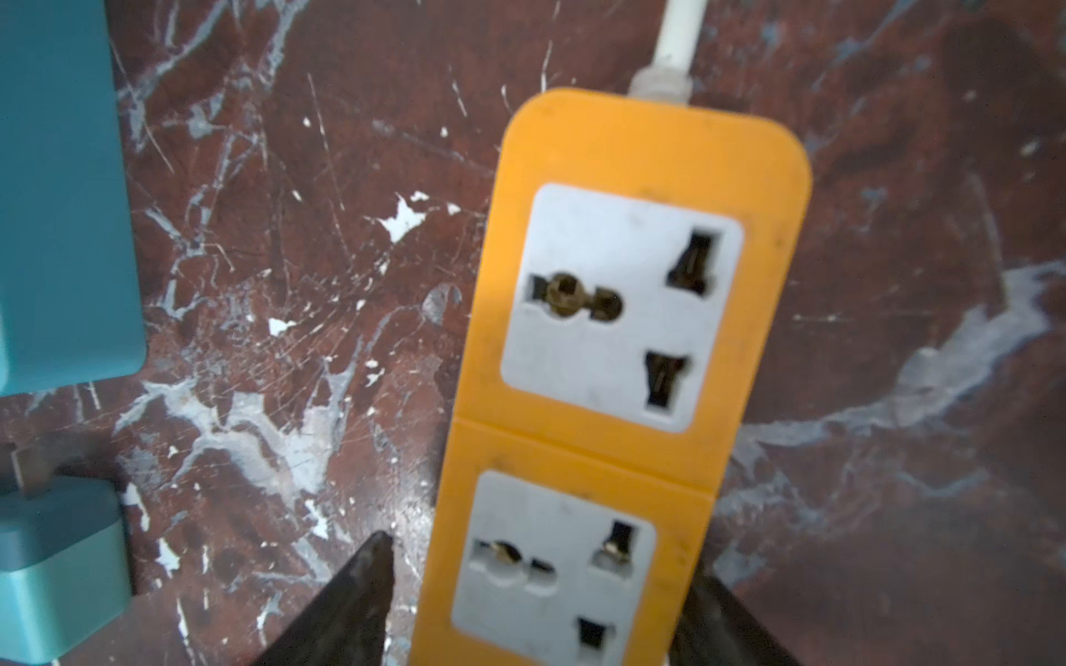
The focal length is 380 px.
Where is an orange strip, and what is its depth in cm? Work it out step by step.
Position in the image: (634, 144)
Edges: (461, 368), (741, 420)
Size in the image = sqrt((741 - 461)^2 + (420 - 368)^2) = 285 px
True size ≈ 4.9 cm
Distance = focal length * true size / size in the image = 380 * 4.9 / 285 = 6.5 cm
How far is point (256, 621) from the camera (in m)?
0.13
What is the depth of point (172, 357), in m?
0.12
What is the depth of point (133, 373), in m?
0.12
